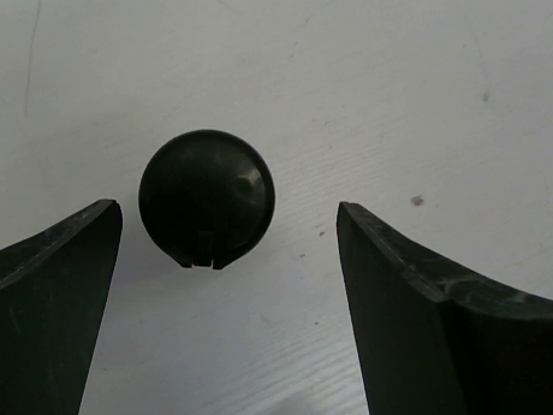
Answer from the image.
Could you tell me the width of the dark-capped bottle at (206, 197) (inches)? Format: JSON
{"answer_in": 1.6}
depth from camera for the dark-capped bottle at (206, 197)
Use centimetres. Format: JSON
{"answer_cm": 13.7}
